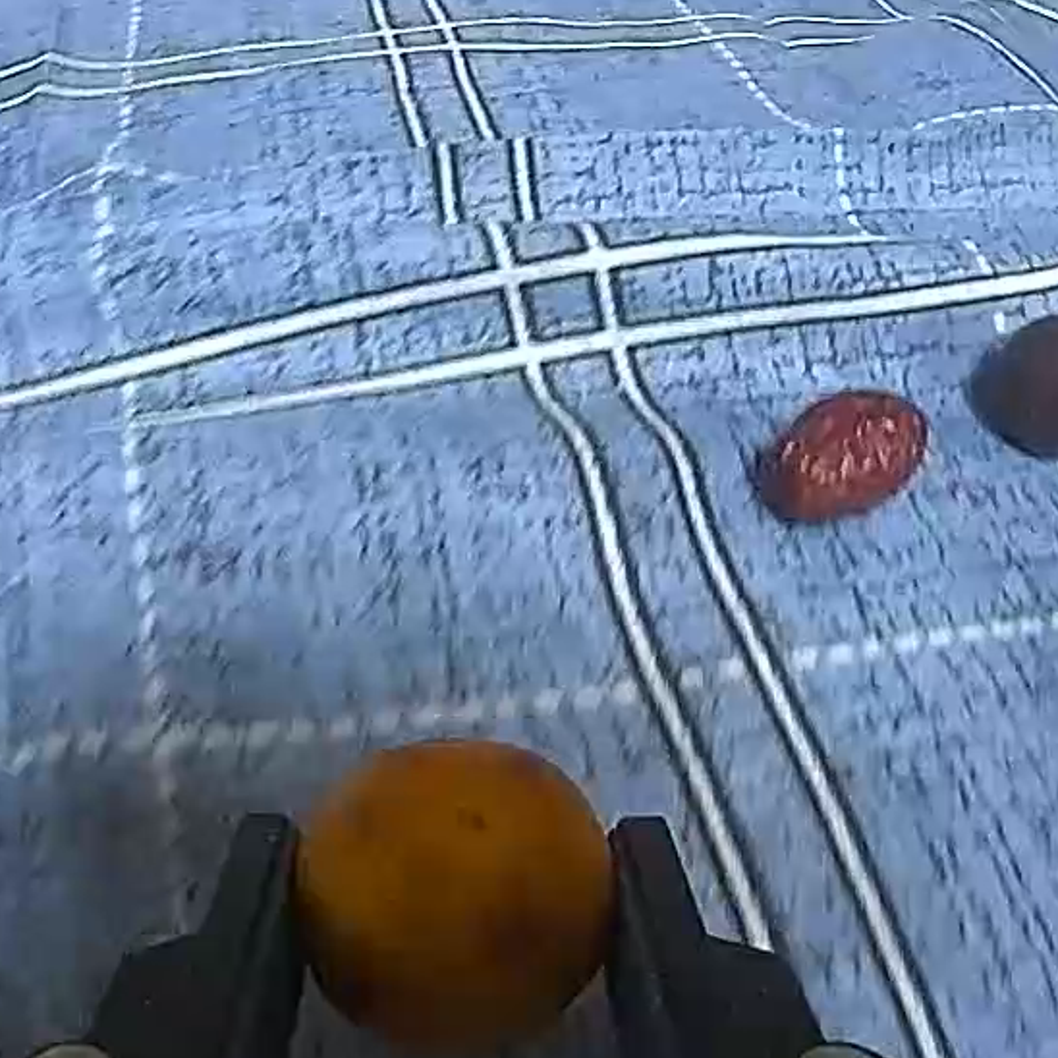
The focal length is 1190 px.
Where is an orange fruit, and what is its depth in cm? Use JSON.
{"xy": [454, 889], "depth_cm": 10.4}
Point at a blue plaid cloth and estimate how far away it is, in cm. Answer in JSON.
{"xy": [275, 433], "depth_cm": 18.8}
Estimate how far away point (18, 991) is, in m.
0.132
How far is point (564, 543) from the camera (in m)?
0.179
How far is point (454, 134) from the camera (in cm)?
26.3
